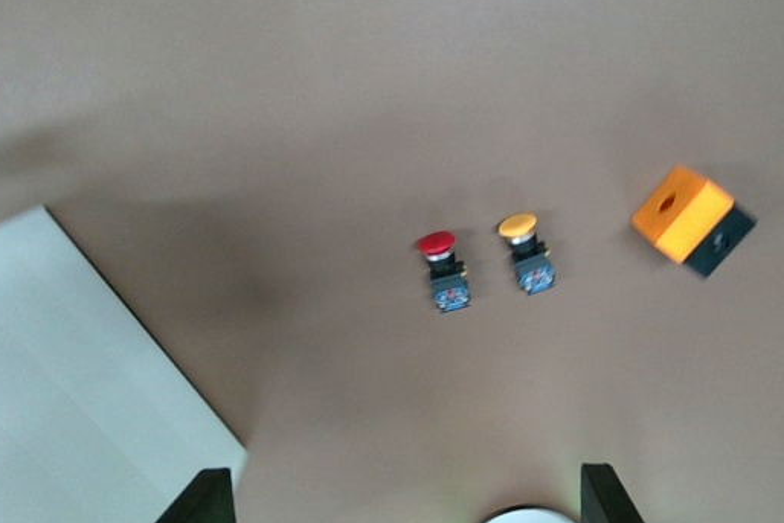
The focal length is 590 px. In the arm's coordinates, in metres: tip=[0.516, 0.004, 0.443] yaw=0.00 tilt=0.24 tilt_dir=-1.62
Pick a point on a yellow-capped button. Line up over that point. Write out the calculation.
Yellow-capped button: at (519, 227)
Going straight down, the gripper lands at: (433, 164)
Offset right in the picture ≈ 0.082 m
Offset up in the picture ≈ -0.057 m
Picture right, in the arm's axes = (cos(yaw), sin(yaw)) = (cos(0.00), sin(0.00)) = (1.000, 0.000)
Picture up, in the arm's axes = (-sin(yaw), cos(yaw)) = (0.000, 1.000)
Move = offset right × picture right + offset up × picture up = 0.082 × (1.000, 0.000) + (-0.057) × (0.000, 1.000) = (0.082, -0.057) m
Target = tip + move = (0.516, 0.004) + (0.082, -0.057) = (0.598, -0.053) m
Distance to move = √(0.082² + (-0.057)²) = 0.100 m
Lined up to begin with (within 0.02 m)? 0.100 ≥ 0.02, so no
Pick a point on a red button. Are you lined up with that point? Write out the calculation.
Red button: at (433, 244)
Going straight down, the gripper lands at: (433, 164)
Offset right in the picture ≈ -0.001 m
Offset up in the picture ≈ -0.075 m
Picture right, in the arm's axes = (cos(yaw), sin(yaw)) = (cos(0.00), sin(0.00)) = (1.000, 0.000)
Picture up, in the arm's axes = (-sin(yaw), cos(yaw)) = (0.000, 1.000)
Move = offset right × picture right + offset up × picture up = -0.001 × (1.000, 0.000) + (-0.075) × (0.000, 1.000) = (-0.001, -0.075) m
Target = tip + move = (0.516, 0.004) + (-0.001, -0.075) = (0.515, -0.071) m
Distance to move = √((-0.001)² + (-0.075)²) = 0.075 m
Lined up (within 0.02 m)? 0.075 ≥ 0.02, so no
